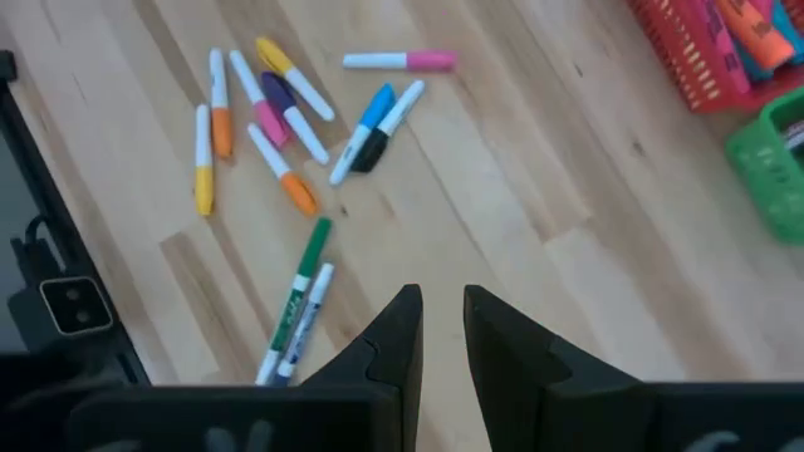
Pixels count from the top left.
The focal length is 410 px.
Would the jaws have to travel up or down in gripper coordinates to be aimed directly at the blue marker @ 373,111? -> up
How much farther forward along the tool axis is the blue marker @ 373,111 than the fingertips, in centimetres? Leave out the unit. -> 22.8
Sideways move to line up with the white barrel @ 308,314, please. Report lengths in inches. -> 3.2 to the left
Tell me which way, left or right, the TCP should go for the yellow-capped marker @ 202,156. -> left
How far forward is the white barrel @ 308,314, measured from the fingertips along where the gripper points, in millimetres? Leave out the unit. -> 167
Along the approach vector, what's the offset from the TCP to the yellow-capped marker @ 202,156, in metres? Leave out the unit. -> 0.219
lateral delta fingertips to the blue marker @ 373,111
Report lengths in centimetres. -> 3.4 to the left
